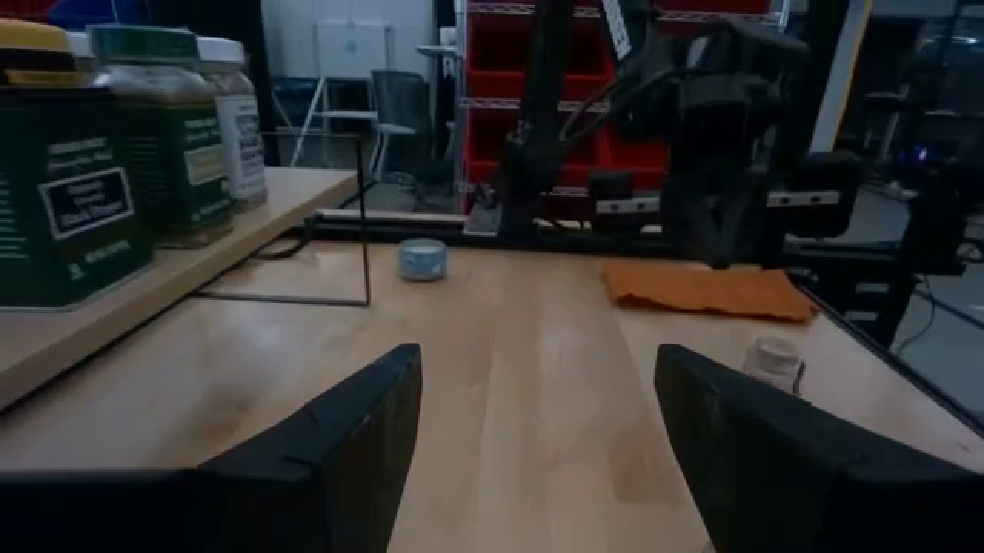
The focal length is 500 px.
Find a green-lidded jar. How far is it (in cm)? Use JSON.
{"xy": [73, 232], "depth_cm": 20.1}
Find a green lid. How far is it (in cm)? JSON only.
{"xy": [125, 43], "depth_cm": 24.0}
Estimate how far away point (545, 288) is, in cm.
63.3
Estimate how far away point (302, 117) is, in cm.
447.9
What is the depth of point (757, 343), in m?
0.392
